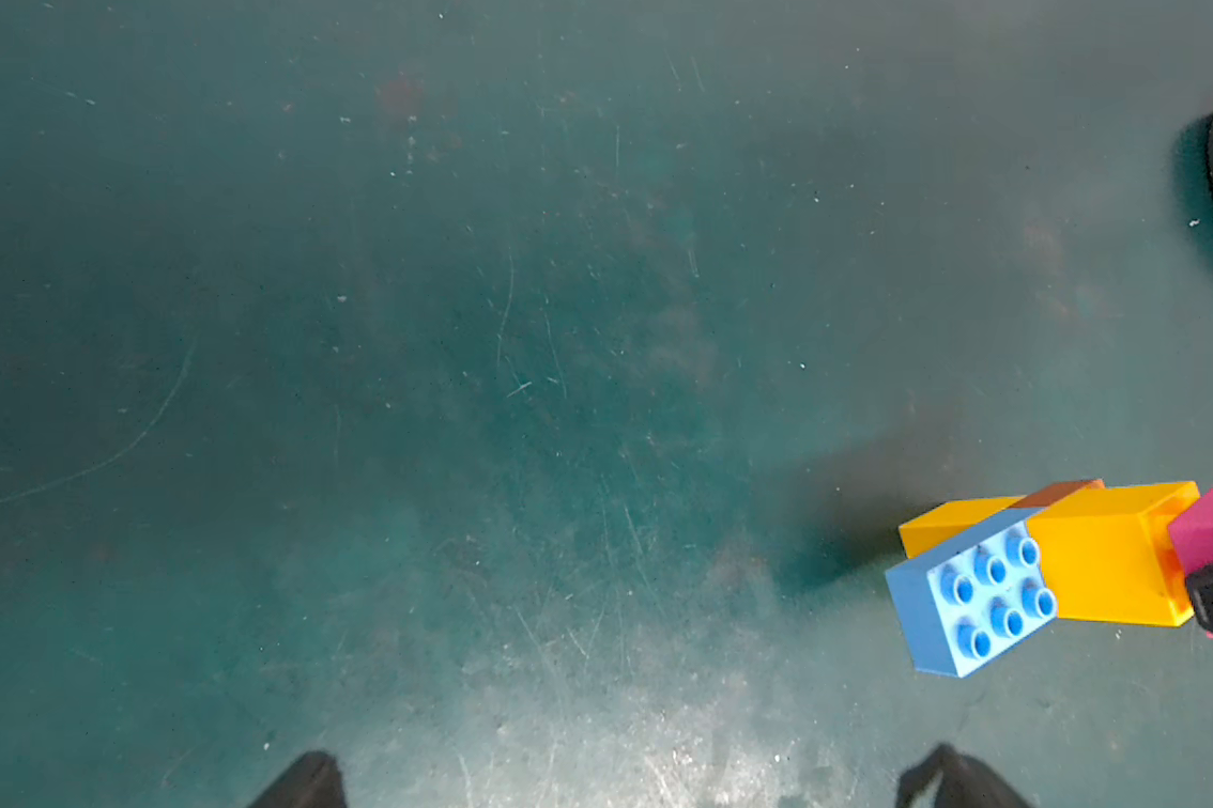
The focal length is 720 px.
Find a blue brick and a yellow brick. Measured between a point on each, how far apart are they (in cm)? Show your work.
Blue brick: at (970, 593), depth ≈ 21.6 cm
Yellow brick: at (1112, 566), depth ≈ 21.2 cm
Offset across the image ≈ 4.1 cm
Depth offset = 21.6 - 21.2 = 0.4 cm
Straight-line distance = √(offset across the image² + depth offset²) = √(4.1² + 0.4²) = 4.1 cm
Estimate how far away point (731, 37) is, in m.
0.298
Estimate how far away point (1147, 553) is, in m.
0.203
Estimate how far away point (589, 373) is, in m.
0.242
